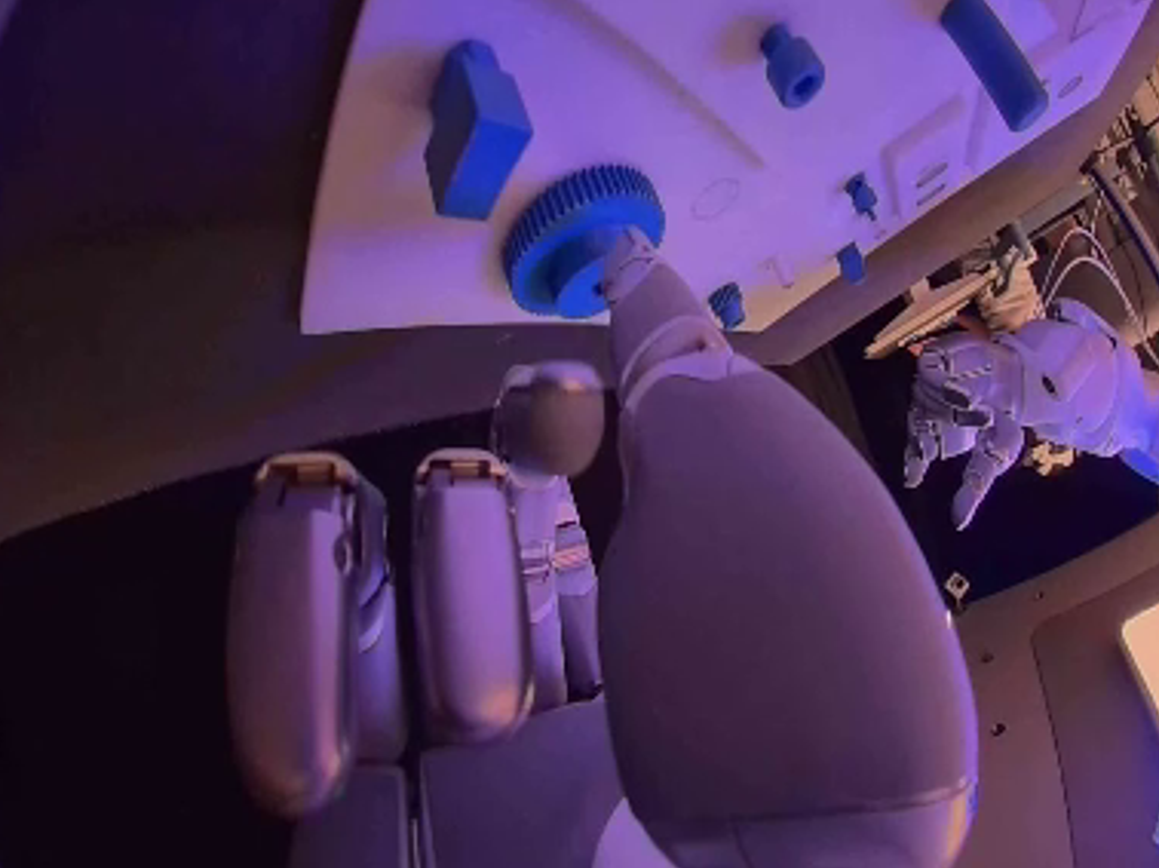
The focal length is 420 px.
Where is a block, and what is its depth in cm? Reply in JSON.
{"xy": [476, 124], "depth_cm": 6.3}
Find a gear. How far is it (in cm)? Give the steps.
Position in the image: (577, 234)
Endpoints: (524, 309), (638, 169)
Apparent span = √((638 - 524)² + (309 - 169)²) = 181 px
Real span ≈ 5.6 cm
Distance = focal length · real span / apparent span = 420 · 5.6 / 181 = 13.0 cm
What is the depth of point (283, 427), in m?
0.17
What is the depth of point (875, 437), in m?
2.26
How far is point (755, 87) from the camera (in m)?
0.11
